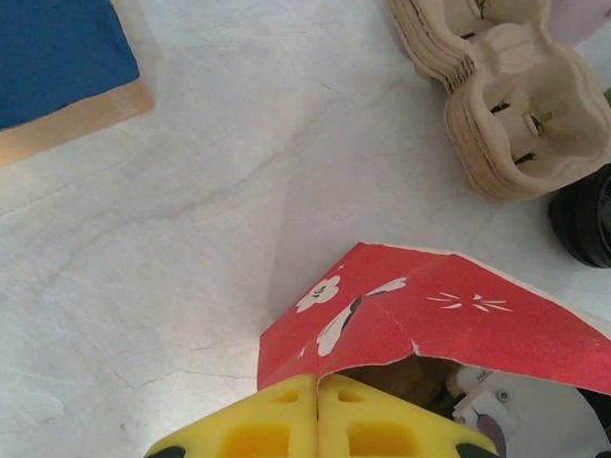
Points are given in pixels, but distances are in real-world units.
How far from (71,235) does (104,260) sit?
0.031m

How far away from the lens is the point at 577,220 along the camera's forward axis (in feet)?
1.137

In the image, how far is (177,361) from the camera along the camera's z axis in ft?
1.067

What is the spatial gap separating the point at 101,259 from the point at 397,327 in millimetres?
293

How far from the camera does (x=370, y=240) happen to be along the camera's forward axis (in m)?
0.360

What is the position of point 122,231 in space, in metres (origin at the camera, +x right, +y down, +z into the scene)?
(-0.140, 0.002, 0.332)

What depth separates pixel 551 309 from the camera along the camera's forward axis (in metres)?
0.097

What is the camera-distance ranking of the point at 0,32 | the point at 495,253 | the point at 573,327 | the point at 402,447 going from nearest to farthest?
the point at 402,447
the point at 573,327
the point at 0,32
the point at 495,253

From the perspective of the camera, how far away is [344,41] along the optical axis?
38.1cm

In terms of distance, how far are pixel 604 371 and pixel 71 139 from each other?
1.176ft

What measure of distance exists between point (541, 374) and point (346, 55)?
347 millimetres

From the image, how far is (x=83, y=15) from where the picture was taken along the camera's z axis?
305 millimetres

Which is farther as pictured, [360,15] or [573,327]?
[360,15]

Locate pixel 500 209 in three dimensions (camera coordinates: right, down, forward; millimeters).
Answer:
(174, -17, 381)

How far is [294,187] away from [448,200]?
0.135 metres

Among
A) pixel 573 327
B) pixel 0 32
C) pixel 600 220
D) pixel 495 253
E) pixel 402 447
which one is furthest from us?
pixel 495 253

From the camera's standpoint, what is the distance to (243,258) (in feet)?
1.124

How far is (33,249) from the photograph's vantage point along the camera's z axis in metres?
0.321

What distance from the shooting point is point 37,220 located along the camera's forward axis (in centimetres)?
32.4

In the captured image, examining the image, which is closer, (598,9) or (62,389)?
(62,389)

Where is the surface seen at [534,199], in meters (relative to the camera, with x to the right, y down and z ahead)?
(0.208, -0.027, 0.387)

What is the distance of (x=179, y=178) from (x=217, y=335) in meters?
0.126

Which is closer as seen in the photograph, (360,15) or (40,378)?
(40,378)
